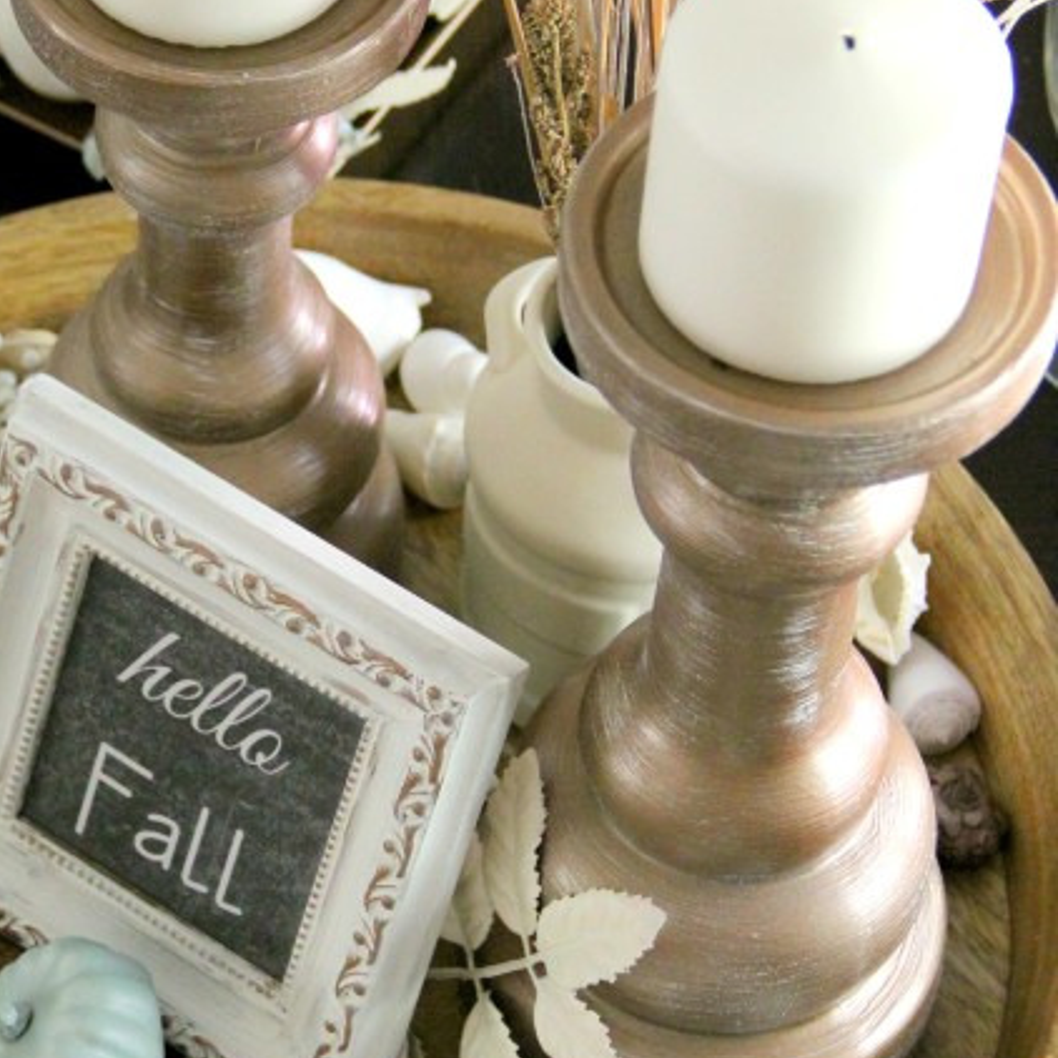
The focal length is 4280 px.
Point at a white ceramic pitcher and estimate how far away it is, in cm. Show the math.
Location: (547, 495)
Edges: (527, 264), (562, 675)
Size in pixels = √((562 - 527)² + (675 - 264)²) = 412 px
Actual size ≈ 10.3 cm
Depth = focal length · actual size / size in pixels = 4280 · 10.3 / 412 = 107.0 cm
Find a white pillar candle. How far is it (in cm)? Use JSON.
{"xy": [821, 161], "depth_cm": 84.8}
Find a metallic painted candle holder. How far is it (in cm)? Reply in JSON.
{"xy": [234, 214], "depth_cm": 101.9}
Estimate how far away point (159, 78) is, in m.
0.958
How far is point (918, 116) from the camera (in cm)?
84.8
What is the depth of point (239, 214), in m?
1.019
